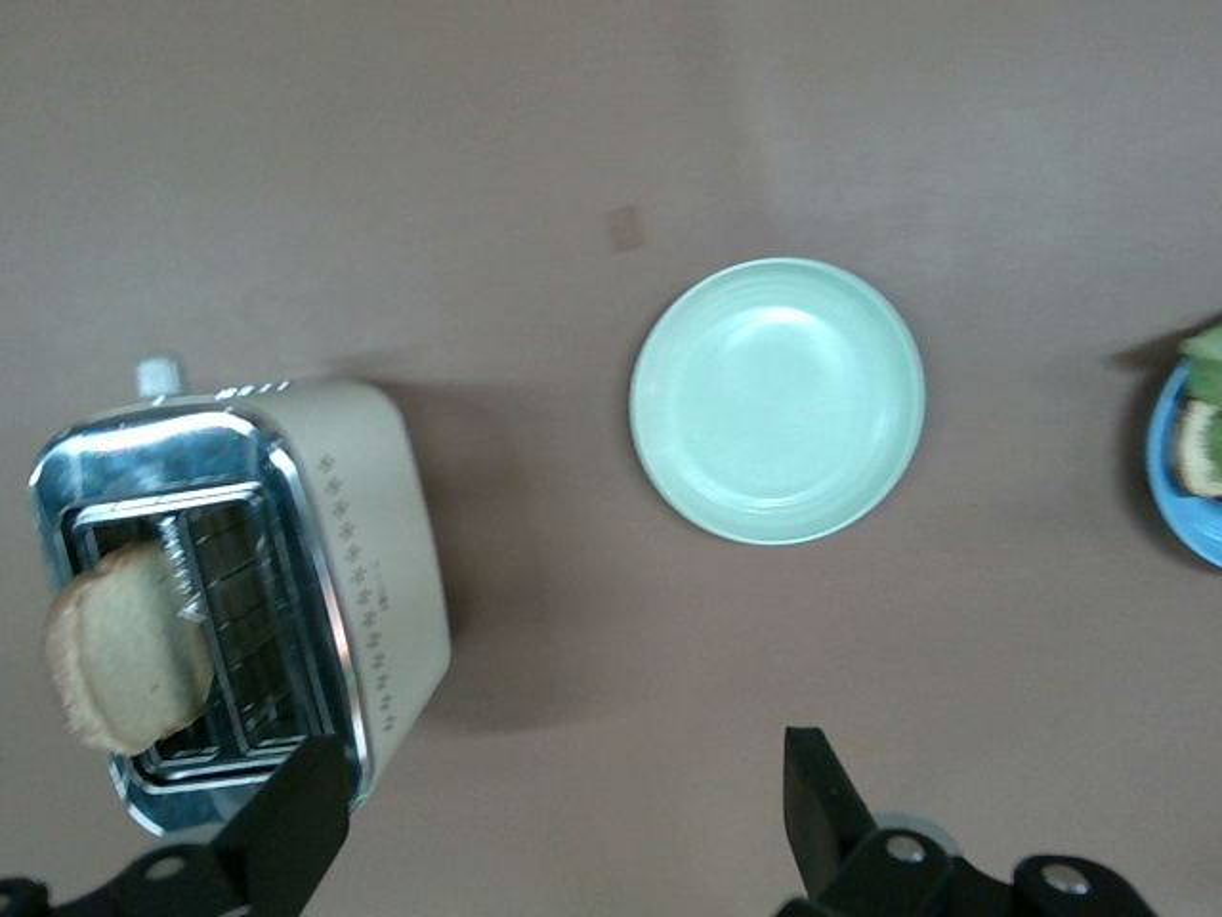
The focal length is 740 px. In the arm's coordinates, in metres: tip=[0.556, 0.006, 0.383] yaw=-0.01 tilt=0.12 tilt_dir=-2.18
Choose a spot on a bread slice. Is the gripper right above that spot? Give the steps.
Bread slice: pixel (125, 652)
Going straight down, the gripper lands at: (637, 456)
Gap right in the picture ≈ -0.255 m
Gap up in the picture ≈ -0.066 m
Picture right, in the arm's axes = (cos(yaw), sin(yaw)) = (cos(-0.01), sin(-0.01)) = (1.000, -0.010)
Picture up, in the arm's axes = (-sin(yaw), cos(yaw)) = (0.010, 1.000)
Move = gap right × picture right + gap up × picture up = -0.255 × (1.000, -0.010) + (-0.066) × (0.010, 1.000) = (-0.256, -0.063) m
New position = tip + move = (0.556, 0.006) + (-0.256, -0.063) = (0.300, -0.057) m
Distance to move = √((-0.256)² + (-0.063)²) = 0.264 m
Lined up (within 0.02 m)? 0.264 ≥ 0.02, so no
